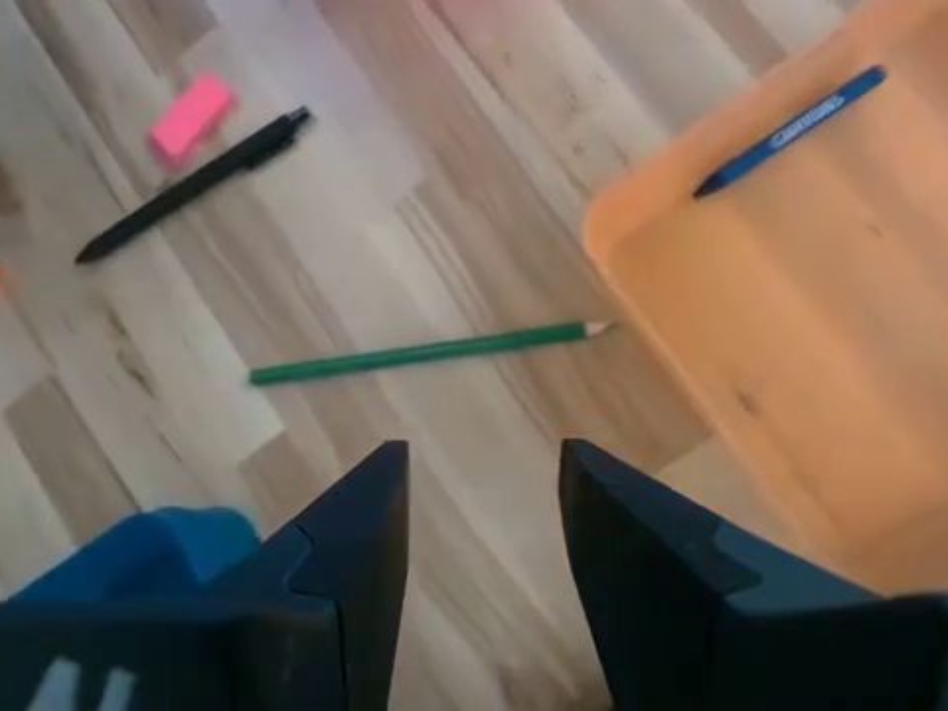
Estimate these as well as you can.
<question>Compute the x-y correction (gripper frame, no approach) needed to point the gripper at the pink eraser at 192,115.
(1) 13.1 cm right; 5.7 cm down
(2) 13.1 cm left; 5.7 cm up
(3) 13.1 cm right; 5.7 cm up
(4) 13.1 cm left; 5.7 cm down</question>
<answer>2</answer>
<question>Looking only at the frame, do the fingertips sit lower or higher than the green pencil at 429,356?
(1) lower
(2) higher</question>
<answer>1</answer>
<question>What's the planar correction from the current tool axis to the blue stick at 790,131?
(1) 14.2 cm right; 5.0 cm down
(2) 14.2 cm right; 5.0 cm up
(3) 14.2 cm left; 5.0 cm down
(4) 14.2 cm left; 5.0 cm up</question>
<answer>2</answer>
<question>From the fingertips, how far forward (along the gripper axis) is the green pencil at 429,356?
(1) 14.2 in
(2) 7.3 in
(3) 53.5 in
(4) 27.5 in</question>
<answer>2</answer>
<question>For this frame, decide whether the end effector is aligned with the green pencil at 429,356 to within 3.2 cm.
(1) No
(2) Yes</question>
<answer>1</answer>
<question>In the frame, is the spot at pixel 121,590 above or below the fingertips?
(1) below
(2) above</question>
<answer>1</answer>
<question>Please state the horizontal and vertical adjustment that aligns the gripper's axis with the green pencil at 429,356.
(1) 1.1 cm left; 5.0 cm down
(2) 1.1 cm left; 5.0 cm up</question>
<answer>1</answer>
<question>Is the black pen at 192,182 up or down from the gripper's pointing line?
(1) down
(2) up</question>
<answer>2</answer>
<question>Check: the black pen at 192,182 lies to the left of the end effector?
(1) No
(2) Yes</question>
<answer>2</answer>
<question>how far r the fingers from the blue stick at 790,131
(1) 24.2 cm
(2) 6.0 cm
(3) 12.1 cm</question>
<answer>1</answer>
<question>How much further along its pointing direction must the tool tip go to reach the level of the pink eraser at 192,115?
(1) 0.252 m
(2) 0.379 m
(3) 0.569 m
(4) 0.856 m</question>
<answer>1</answer>
